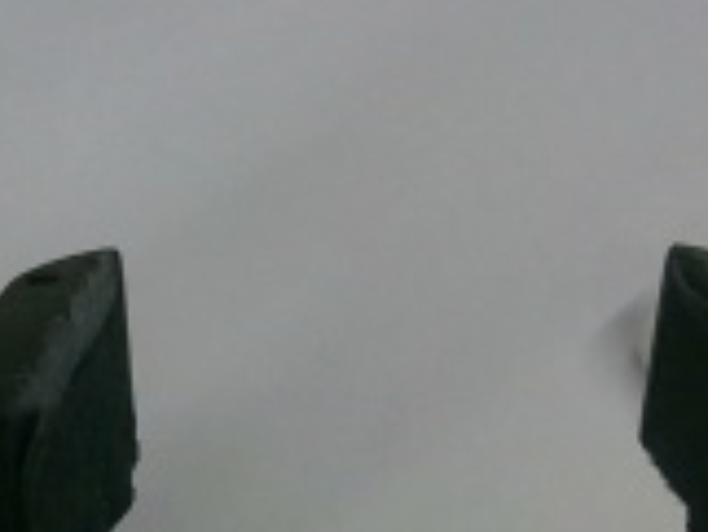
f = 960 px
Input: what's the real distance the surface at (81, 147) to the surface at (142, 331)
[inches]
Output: 2.3
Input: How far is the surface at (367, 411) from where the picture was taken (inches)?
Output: 9.7
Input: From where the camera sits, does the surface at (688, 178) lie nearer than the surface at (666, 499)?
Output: No
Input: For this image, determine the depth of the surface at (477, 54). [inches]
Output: 11.8
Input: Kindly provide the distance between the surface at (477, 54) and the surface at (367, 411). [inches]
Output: 4.7
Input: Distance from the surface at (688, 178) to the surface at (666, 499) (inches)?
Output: 3.9
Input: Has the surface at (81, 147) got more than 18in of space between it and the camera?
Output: No
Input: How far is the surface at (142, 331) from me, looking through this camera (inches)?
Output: 9.8
